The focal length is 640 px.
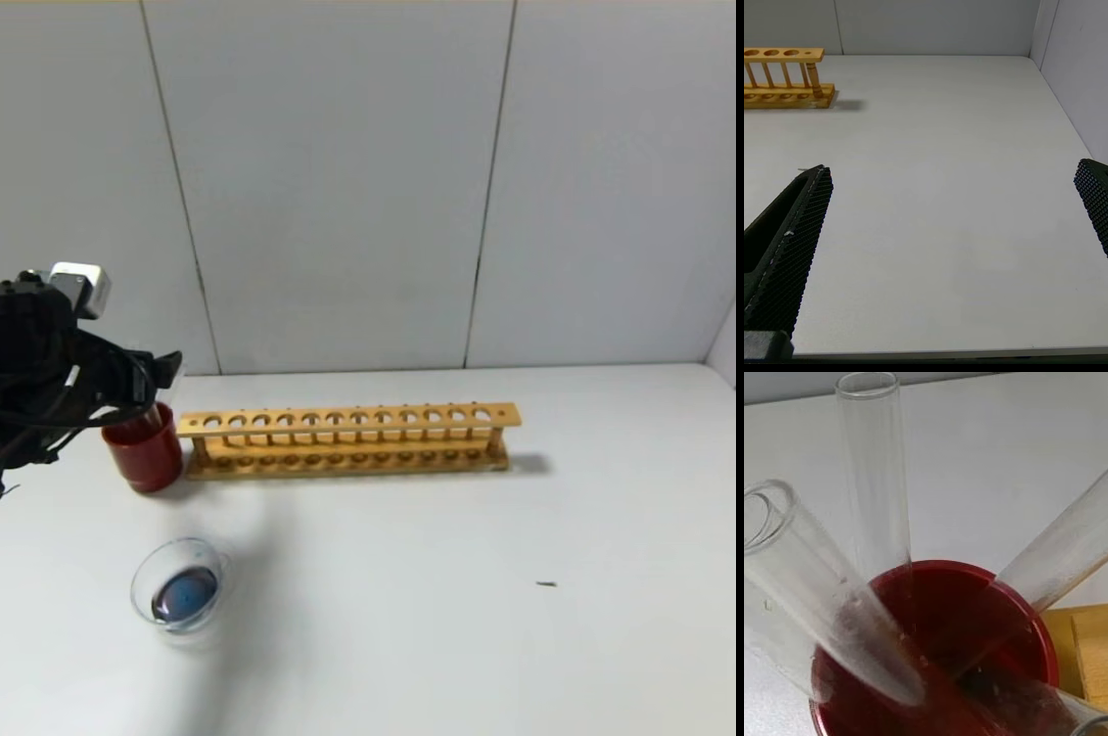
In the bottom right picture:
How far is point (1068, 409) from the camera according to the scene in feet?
1.185

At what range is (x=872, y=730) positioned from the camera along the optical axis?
230mm

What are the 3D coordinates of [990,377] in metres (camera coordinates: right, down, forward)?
(0.038, -0.106, 0.378)

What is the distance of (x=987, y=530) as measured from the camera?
33.4cm

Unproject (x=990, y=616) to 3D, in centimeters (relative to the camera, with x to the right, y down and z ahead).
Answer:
(2.3, 2.2, 23.2)

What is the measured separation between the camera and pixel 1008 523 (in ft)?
1.096

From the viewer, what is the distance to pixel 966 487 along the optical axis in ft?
1.137

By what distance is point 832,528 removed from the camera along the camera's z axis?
346mm

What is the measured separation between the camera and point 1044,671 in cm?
21.1

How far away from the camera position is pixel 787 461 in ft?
1.209

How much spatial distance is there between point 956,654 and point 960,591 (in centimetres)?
2.5

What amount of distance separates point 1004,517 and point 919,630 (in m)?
0.108

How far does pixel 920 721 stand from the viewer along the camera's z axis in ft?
0.765

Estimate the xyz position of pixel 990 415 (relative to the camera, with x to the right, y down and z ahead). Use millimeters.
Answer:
(37, -80, 365)
